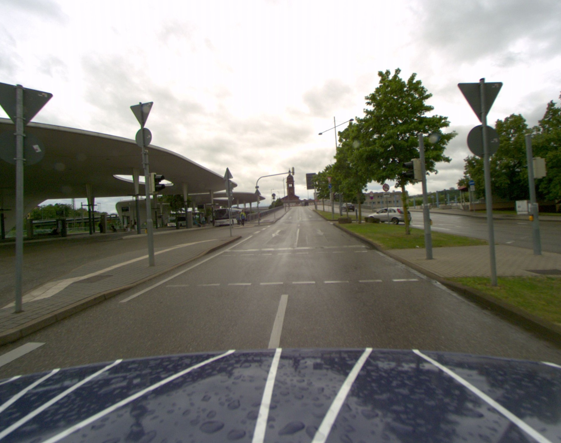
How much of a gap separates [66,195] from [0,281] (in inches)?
1806

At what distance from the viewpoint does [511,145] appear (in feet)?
90.4

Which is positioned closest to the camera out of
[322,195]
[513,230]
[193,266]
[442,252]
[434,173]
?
[193,266]

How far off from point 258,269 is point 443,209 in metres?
41.8

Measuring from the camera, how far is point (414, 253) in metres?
9.32

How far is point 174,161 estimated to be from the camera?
2641 cm

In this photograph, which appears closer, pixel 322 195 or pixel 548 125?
pixel 548 125

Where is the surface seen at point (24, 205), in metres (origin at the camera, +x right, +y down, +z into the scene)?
(-44.05, -2.81, 45.61)

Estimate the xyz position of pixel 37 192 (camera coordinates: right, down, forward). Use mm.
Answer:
(-34634, -4222, 37791)

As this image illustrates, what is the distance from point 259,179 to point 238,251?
18001 millimetres

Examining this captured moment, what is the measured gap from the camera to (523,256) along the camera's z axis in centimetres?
827

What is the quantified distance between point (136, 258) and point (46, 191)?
1554 inches

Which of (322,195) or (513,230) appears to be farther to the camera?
(322,195)

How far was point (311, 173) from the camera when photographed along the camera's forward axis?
61231 mm

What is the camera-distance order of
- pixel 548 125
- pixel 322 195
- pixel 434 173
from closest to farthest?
1. pixel 434 173
2. pixel 548 125
3. pixel 322 195

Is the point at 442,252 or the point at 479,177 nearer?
the point at 442,252

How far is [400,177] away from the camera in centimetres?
1308

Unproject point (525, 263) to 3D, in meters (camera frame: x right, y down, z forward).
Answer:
(6.56, 1.13, 7.19)

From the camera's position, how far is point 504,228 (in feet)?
55.0

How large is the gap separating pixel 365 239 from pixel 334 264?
203 inches

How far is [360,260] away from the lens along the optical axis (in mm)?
8608

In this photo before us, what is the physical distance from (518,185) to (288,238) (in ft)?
94.4

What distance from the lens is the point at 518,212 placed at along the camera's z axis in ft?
91.7
